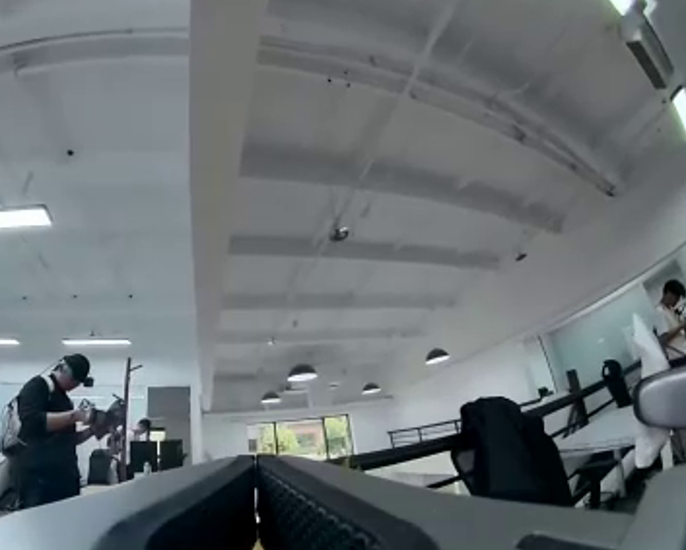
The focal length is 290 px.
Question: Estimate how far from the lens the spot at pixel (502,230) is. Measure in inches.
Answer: 206.4 in

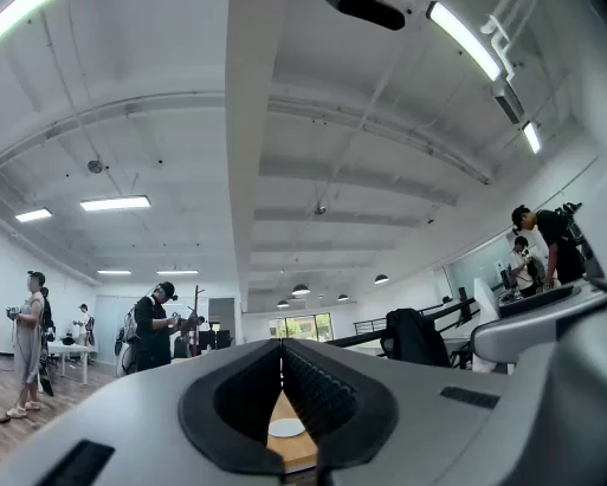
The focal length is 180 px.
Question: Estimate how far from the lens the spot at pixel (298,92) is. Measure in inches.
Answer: 69.6 in

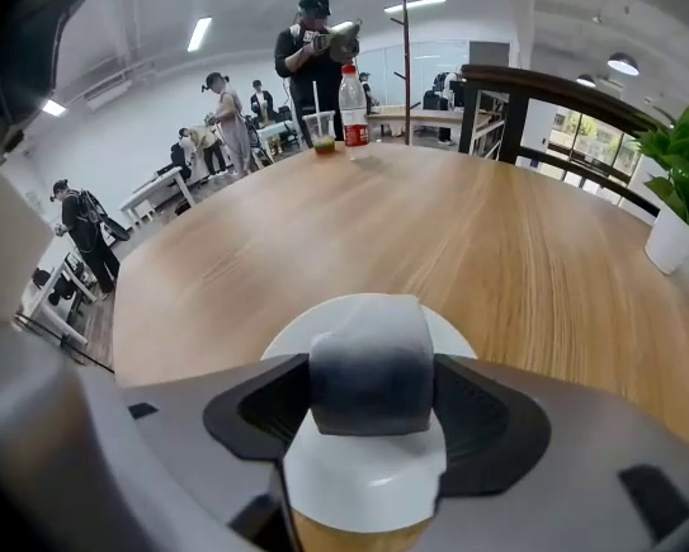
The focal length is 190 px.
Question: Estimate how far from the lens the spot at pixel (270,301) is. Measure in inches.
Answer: 7.7 in

